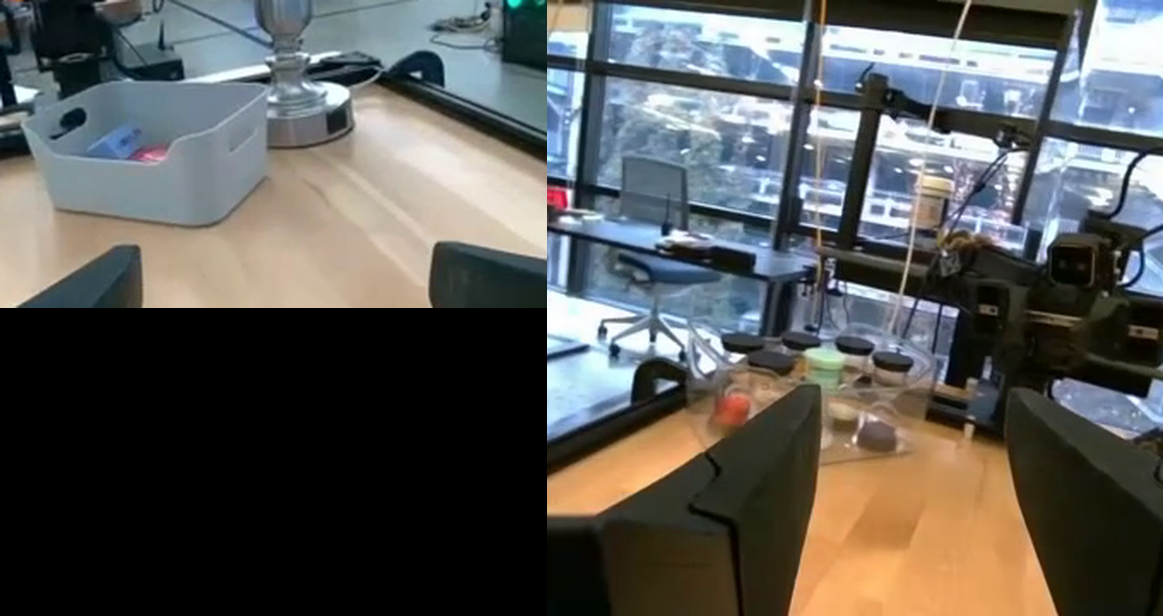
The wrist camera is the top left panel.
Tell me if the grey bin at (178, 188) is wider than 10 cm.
Yes.
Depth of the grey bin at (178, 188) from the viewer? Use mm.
506 mm.
